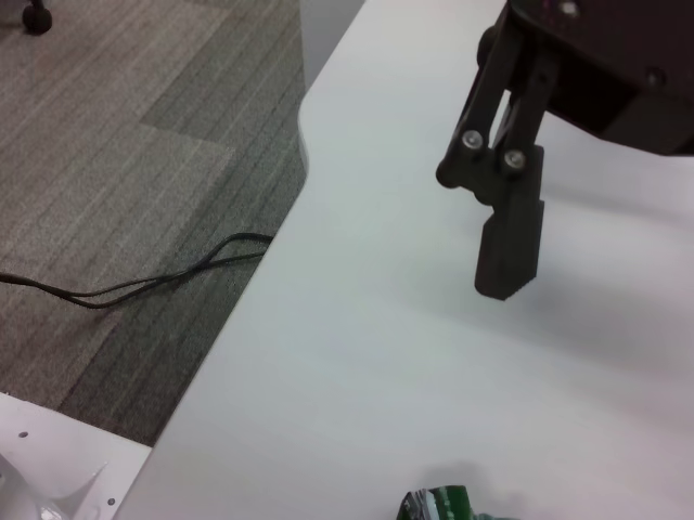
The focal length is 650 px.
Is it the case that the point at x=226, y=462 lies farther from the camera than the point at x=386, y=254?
no
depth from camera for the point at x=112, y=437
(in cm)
74.3 centimetres
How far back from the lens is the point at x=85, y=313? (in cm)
117.1 centimetres
